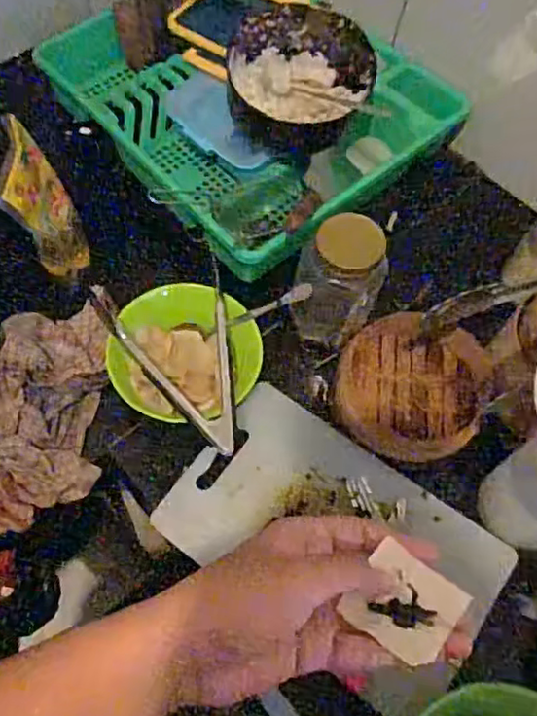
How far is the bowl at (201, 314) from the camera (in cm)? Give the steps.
Endpoints: (105, 353), (263, 353)
Real size ≈ 16.3 cm
Apparent size = 263 - 105 = 158 px
Focal length ≈ 640 px
Depth = focal length · real size / apparent size = 640 · 16.3 / 158 = 66.0 cm
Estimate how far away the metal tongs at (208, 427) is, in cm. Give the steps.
Endpoints: (91, 286), (231, 456)
Real size ≈ 20.9 cm
Apparent size = √((231 - 91)² + (456 - 286)²) = 220 px
Depth = focal length · real size / apparent size = 640 · 20.9 / 220 = 60.8 cm
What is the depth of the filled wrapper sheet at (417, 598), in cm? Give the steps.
Endpoints: (367, 560), (457, 625)
Real size ≈ 6.1 cm
Apparent size = √((457 - 367)² + (625 - 560)²) = 111 px
Depth = focal length · real size / apparent size = 640 · 6.1 / 111 = 35.2 cm
